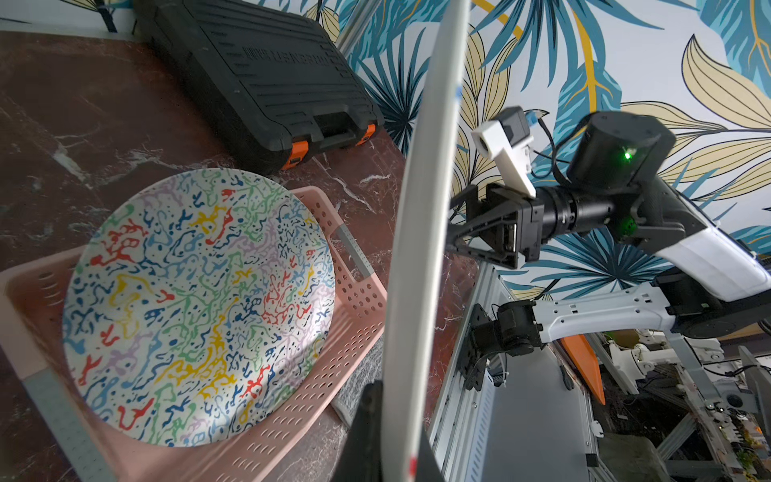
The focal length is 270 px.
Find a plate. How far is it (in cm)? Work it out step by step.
Position in the image: (199, 303)
Edge pixels: (89, 242), (308, 373)
Apparent span = sqrt((308 - 89)^2 + (373 - 242)^2) = 255 px
True span ≈ 24.5 cm
Distance from the camera = focal length * true span / apparent span = 270 * 24.5 / 255 = 25.9 cm
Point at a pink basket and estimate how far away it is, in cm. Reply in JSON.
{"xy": [360, 318], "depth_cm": 41.6}
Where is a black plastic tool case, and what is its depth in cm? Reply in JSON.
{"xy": [279, 94], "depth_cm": 42.9}
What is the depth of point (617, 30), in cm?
53.1
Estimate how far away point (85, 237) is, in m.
0.267
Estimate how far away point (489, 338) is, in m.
0.573
